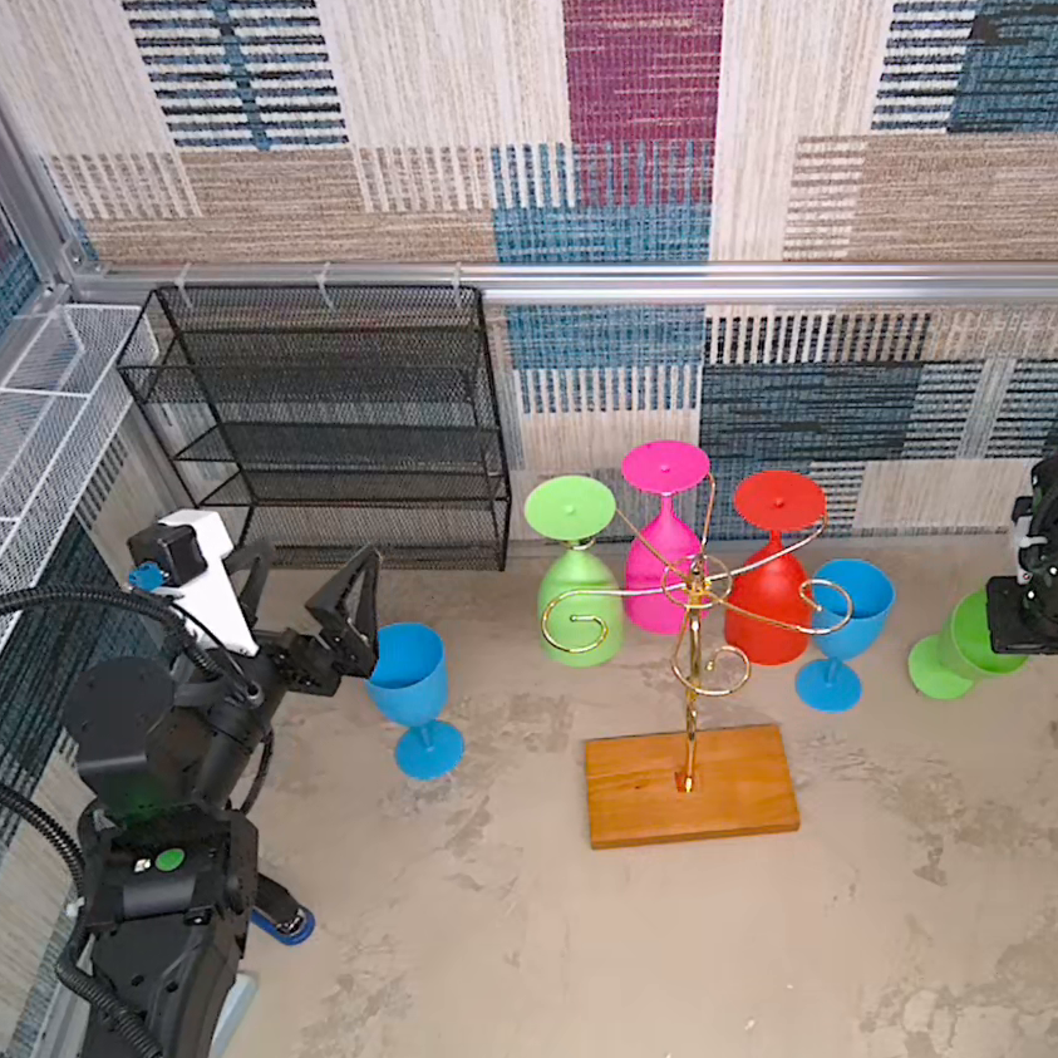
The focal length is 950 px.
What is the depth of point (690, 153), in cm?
87.9
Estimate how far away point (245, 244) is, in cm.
93.9
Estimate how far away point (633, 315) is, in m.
1.02
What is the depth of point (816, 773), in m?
1.02
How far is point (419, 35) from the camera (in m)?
0.79
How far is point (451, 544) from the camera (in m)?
1.26
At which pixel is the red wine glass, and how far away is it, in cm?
(768, 603), 84.0 cm
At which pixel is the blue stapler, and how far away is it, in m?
(277, 911), 0.875 m
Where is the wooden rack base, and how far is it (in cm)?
(672, 785), 98.9 cm
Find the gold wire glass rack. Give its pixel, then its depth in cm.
(700, 673), 79.4 cm
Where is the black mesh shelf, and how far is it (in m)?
(304, 416), 1.105 m
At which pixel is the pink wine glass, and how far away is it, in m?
(667, 574), 0.768 m
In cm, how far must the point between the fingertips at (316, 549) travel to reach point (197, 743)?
18.5
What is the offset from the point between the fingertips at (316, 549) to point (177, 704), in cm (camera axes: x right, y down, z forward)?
-2.0, 10.0, -16.6
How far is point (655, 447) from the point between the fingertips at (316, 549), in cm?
31.0
